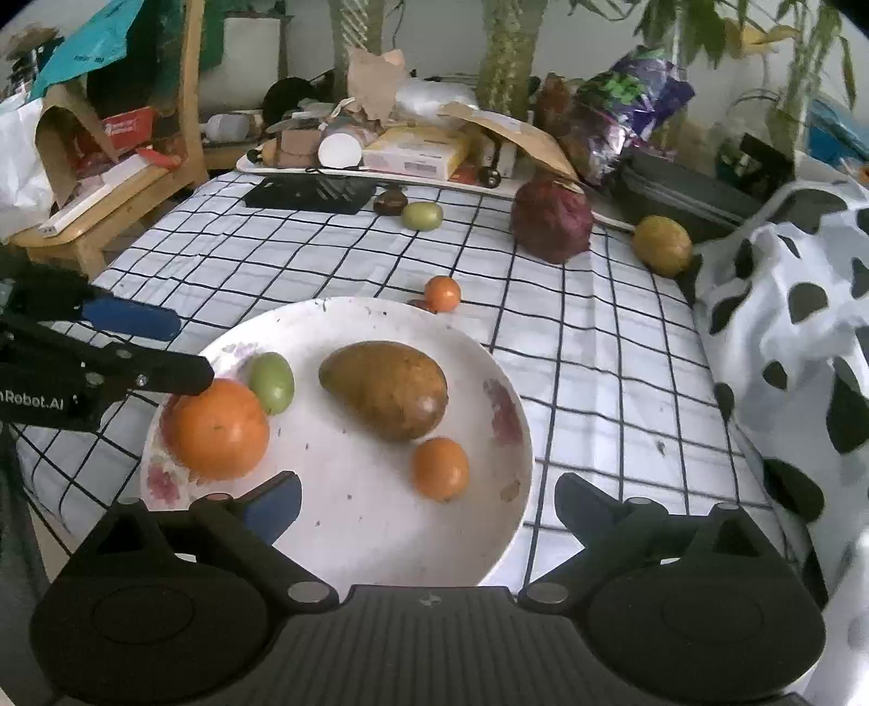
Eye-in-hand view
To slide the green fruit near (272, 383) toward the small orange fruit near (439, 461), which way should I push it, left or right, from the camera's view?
right
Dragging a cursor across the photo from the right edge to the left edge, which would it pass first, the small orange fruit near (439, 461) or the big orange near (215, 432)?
the small orange fruit
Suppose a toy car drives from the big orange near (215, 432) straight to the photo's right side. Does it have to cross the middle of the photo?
yes
